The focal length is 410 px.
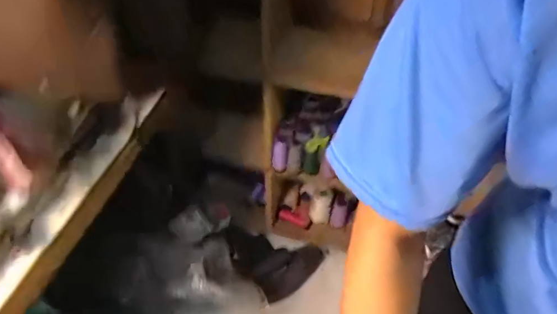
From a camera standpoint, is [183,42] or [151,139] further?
[151,139]

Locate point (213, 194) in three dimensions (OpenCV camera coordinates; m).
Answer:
(-0.229, 0.132, 1.449)

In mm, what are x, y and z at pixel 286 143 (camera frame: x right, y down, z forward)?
(23, -37, 1120)

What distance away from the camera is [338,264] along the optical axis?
131.0cm

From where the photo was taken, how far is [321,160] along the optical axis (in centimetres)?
110.9

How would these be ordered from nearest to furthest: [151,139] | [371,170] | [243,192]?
[371,170], [151,139], [243,192]

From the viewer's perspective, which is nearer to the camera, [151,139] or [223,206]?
[151,139]

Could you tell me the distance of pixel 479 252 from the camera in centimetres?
47.7

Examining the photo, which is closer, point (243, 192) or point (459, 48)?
point (459, 48)

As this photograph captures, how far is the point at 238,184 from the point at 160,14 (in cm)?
82.5

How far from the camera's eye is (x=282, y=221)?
1.33 metres

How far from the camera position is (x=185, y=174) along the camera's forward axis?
52.61 inches

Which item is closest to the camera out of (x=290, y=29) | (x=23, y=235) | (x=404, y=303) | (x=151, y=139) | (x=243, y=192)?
(x=404, y=303)

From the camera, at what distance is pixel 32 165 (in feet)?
1.87

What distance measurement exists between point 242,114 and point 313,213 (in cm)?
40.5

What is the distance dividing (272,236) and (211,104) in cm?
50.2

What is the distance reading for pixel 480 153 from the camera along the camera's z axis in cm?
24.9

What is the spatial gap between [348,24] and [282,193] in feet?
1.85

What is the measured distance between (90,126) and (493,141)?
571 mm

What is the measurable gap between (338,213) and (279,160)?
0.926 ft

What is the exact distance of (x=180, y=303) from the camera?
0.95 meters

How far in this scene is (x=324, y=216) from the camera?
1.33 meters

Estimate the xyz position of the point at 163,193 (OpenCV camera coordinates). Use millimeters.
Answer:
(-379, 122, 1354)
